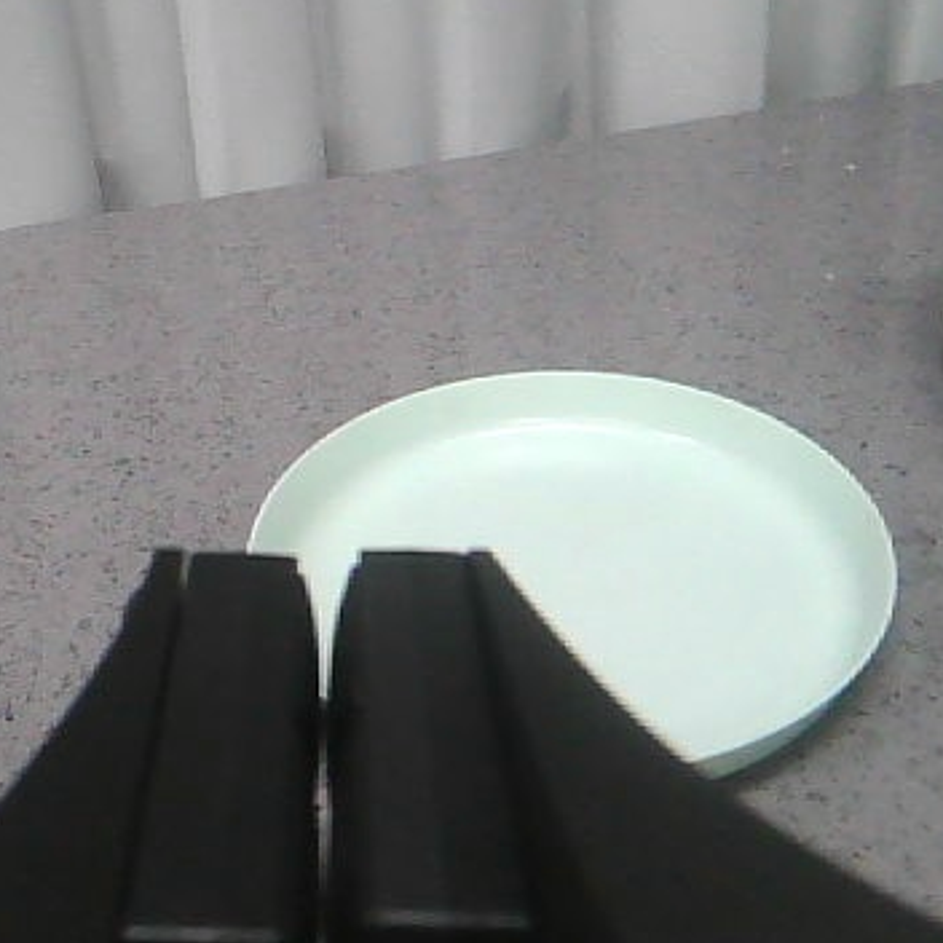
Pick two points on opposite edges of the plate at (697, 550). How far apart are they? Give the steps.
Physical span ≈ 18.5 cm
Edges: (282, 476), (887, 626)
Span in the image = √((887 − 282)² + (626 − 476)²) = 623 px
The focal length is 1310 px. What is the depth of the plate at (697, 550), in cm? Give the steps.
Distance from the camera = focal length × physical span ÷ span in the image = 1310 × 18.5 ÷ 623 = 38.9 cm
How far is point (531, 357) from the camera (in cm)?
52.8
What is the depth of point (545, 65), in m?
0.748
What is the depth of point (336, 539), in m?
0.425
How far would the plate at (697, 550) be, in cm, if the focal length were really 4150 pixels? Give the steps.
Distance from the camera = focal length × physical span ÷ span in the image = 4150 × 18.5 ÷ 623 = 123.2 cm
